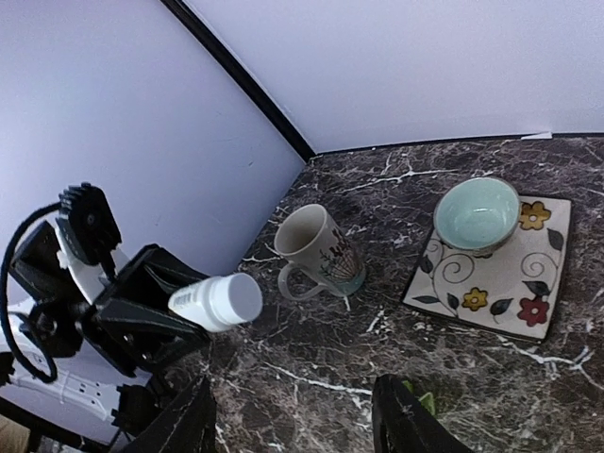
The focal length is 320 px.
Q: Of the pale green bowl at [477, 214] and the white bottle, which would the gripper's fingertips have to travel a shorter distance to reach?
[A] the pale green bowl [B] the white bottle
A: B
Q: Quick check: is the floral mug on the right side of the gripper?
[A] Yes [B] No
A: A
Q: Would the fingertips undershoot the floral mug if the gripper advanced 14 cm?
[A] No [B] Yes
A: B
